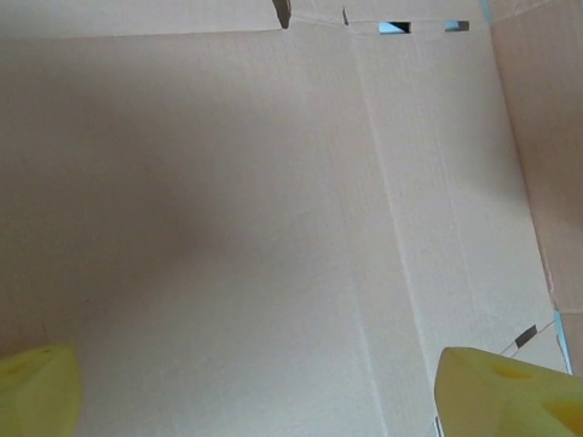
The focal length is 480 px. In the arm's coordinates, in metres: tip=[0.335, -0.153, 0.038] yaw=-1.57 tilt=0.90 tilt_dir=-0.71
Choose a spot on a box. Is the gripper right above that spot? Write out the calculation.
Box: at (259, 216)
Where the gripper would land: (180, 352)
Offset right in the image: about 0.024 m
Offset up in the image: about 0.035 m
Image right, in the arm's axes = (cos(yaw), sin(yaw)) = (cos(-1.57), sin(-1.57)) = (0.001, -1.000)
Image up, in the arm's axes = (-sin(yaw), cos(yaw)) = (1.000, 0.001)
Move = offset right * image right + offset up * image up = 0.024 * (0.001, -1.000) + 0.035 * (1.000, 0.001) = (0.035, -0.024) m
Goal = tip + move = (0.335, -0.153) + (0.035, -0.024) = (0.370, -0.177) m
Length of the move = sqrt(0.035^2 + (-0.024)^2) = 0.042 m
Lined up (within 0.02 m)? 0.042 >= 0.02, so no
